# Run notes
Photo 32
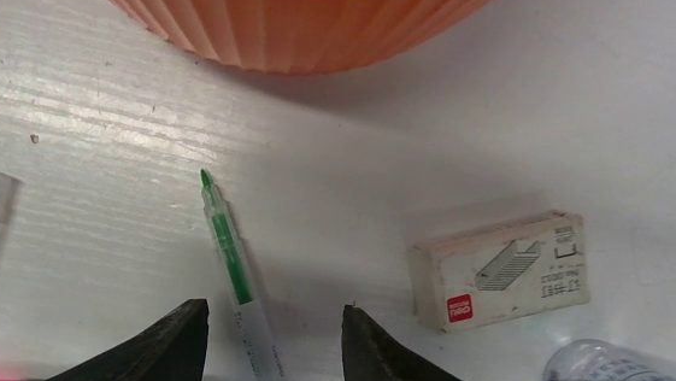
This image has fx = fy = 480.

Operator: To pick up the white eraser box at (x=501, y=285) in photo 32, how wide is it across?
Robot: Roughly 3.1 centimeters.
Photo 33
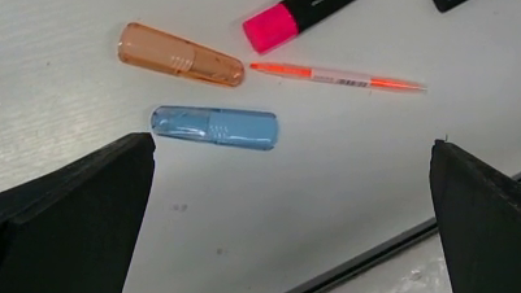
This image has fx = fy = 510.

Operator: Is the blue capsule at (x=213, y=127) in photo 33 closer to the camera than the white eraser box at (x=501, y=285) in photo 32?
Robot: Nope.
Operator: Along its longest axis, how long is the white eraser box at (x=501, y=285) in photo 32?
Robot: Roughly 5.6 centimeters.
